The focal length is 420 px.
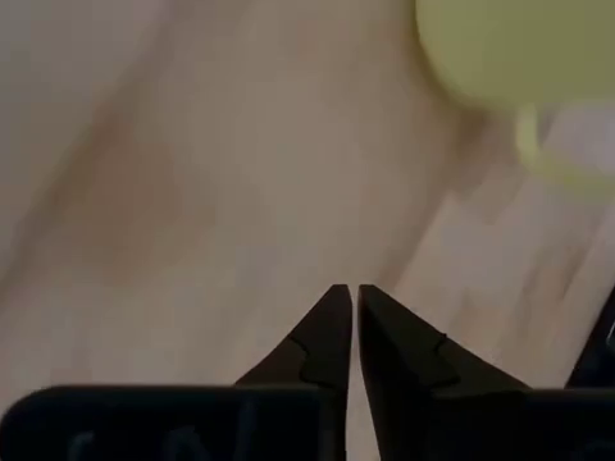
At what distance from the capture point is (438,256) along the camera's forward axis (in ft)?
0.661

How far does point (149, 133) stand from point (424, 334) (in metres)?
0.102

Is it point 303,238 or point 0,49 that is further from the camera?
point 303,238

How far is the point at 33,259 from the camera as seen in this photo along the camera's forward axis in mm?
122

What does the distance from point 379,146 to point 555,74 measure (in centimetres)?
6.6

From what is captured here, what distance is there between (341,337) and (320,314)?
0.011 metres

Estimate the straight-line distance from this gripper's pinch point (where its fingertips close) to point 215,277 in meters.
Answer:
0.061

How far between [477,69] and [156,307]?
146 millimetres

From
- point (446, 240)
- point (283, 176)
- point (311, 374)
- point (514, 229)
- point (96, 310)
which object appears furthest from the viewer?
point (514, 229)

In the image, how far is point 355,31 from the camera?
0.156m

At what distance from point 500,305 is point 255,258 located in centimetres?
15.6

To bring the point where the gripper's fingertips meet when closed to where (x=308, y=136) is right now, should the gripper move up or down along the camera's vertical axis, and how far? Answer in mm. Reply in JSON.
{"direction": "up", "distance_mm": 55}

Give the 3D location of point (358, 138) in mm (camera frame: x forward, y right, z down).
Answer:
(166, 20, -37)

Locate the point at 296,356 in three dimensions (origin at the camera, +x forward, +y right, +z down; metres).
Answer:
(0.066, -0.002, 0.020)

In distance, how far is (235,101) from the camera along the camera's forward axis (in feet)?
0.459

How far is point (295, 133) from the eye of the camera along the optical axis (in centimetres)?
15.3

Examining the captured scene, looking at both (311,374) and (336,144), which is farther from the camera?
(336,144)

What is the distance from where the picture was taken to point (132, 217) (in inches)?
5.20

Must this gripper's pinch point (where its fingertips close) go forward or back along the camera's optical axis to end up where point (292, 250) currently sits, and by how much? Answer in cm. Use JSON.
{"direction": "forward", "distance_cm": 5.3}

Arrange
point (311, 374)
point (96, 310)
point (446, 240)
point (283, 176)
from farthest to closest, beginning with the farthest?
point (446, 240), point (283, 176), point (96, 310), point (311, 374)

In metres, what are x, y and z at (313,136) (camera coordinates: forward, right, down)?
(0.156, 0.002, -0.035)

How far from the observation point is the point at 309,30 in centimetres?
14.7

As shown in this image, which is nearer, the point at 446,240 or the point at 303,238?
the point at 303,238

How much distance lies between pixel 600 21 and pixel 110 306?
0.542 feet

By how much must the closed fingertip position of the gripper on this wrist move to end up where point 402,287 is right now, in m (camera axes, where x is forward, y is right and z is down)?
(0.085, 0.031, 0.007)

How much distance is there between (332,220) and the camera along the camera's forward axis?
0.550 feet

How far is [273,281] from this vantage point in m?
0.161
